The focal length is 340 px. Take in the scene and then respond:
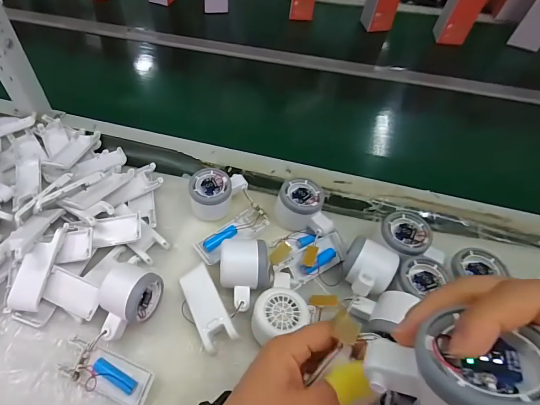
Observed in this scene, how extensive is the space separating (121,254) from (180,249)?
79 mm

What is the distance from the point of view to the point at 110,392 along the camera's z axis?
1.106 feet

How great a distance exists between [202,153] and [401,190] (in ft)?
1.059

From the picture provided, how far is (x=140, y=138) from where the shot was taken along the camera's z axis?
599 mm

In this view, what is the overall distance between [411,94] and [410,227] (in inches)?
31.94

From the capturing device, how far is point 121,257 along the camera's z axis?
0.441 meters

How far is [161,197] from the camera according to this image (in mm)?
498

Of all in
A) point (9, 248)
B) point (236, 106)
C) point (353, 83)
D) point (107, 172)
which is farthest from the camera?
point (236, 106)

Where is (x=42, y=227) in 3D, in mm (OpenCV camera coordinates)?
(-291, 32, 401)

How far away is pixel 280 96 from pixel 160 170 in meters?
0.887

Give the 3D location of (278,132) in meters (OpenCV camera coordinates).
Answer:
(0.023, -0.281, 1.378)

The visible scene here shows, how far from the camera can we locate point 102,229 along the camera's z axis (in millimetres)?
430

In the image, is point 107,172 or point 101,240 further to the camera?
point 107,172

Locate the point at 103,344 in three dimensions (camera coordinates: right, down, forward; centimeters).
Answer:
(-18.3, 15.6, 35.7)

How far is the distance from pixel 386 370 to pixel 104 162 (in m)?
0.486

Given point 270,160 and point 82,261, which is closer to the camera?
point 82,261

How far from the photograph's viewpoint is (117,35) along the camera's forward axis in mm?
808

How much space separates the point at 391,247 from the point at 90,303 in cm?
37.3

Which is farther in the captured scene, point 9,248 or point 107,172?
point 107,172

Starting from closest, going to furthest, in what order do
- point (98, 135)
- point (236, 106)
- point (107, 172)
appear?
point (107, 172)
point (98, 135)
point (236, 106)

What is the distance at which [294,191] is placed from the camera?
0.473 meters

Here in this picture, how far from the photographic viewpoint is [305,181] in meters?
0.485

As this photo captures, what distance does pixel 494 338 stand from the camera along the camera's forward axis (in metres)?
0.175
